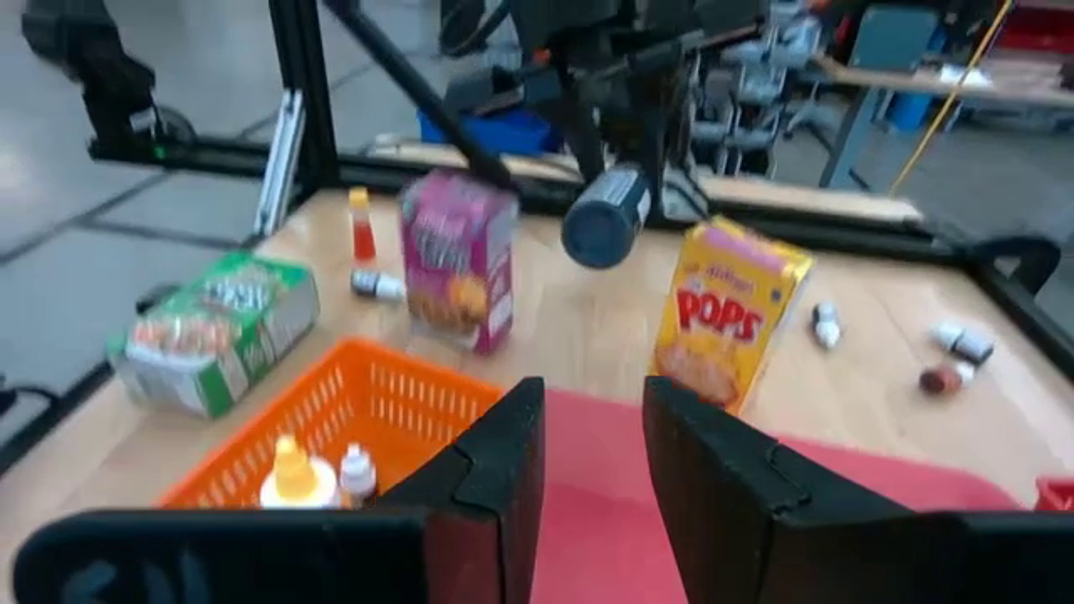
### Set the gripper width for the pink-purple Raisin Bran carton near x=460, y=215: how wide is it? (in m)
Probably around 0.078 meters.

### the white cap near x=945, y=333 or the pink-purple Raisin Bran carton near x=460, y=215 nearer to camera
Looks like the pink-purple Raisin Bran carton.

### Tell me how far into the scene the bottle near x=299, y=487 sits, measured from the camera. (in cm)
It's 19.8 centimeters away.

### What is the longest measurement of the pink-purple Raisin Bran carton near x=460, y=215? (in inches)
4.9 inches end to end.

